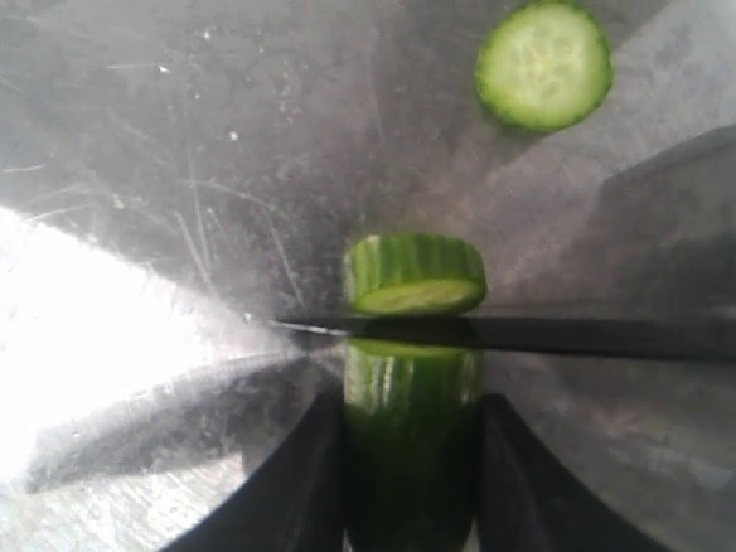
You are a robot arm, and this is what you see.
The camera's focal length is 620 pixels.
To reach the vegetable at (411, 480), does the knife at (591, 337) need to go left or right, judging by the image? left
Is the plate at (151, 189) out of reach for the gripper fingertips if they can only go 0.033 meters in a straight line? yes
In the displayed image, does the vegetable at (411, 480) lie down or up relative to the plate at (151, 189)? down
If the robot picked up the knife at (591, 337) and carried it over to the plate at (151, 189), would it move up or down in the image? up
